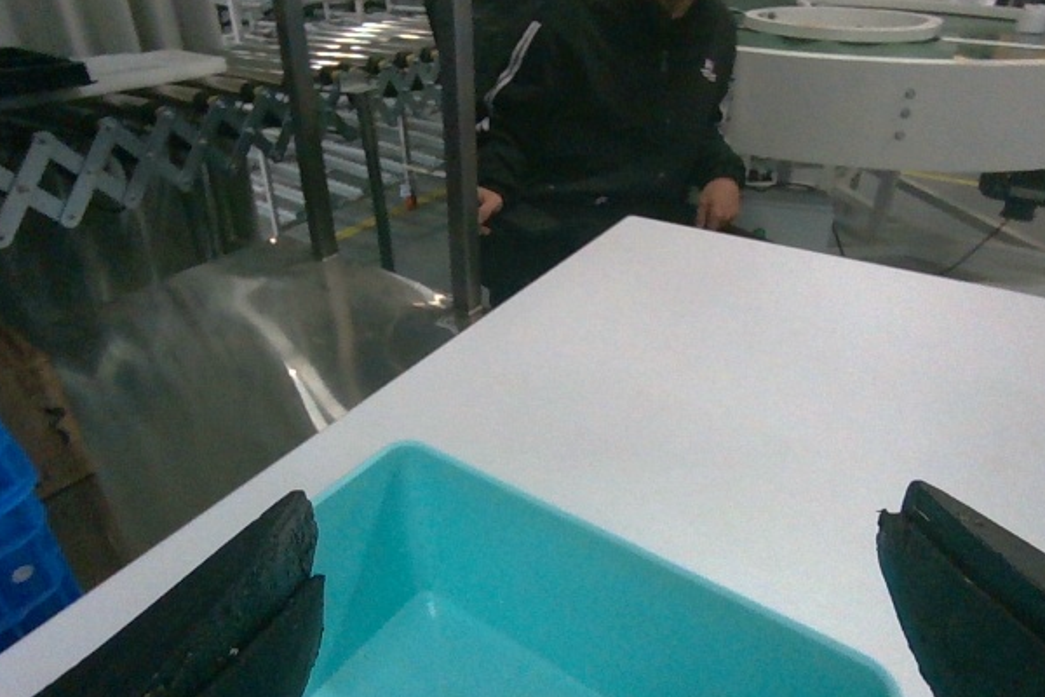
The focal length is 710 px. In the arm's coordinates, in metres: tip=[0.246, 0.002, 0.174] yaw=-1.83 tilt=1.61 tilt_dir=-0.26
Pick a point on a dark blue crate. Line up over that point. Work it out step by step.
Dark blue crate: pixel (7, 532)
Where the gripper would land: below the image
Error right in the image ~ -0.317 m
Error up in the image ~ 0.228 m
Image right, in the arm's axes = (cos(yaw), sin(yaw)) = (cos(-1.83), sin(-1.83)) = (-0.256, -0.967)
Image up, in the arm's axes = (-sin(yaw), cos(yaw)) = (0.967, -0.256)
Move = error right * image right + error up * image up = -0.317 * (-0.256, -0.967) + 0.228 * (0.967, -0.256) = (0.302, 0.248) m
New position = tip + move = (0.246, 0.002) + (0.302, 0.248) = (0.548, 0.250) m
Length of the move = sqrt(0.302**2 + 0.248**2) = 0.391 m
Lined up before the move (within 0.02 m)? 0.391 >= 0.02, so no
